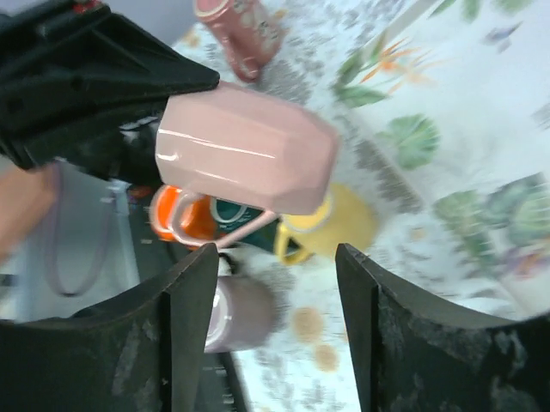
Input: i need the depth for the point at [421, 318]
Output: 6.7 centimetres or so.
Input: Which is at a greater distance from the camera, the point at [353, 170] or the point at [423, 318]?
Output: The point at [353, 170] is farther.
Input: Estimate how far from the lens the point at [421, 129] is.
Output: The camera is 38.1 centimetres from the point at [421, 129].
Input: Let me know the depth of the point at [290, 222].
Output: Depth: 32.2 centimetres.
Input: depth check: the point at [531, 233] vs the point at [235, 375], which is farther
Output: The point at [235, 375], I'd say.
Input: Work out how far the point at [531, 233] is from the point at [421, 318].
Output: ~31.2 centimetres
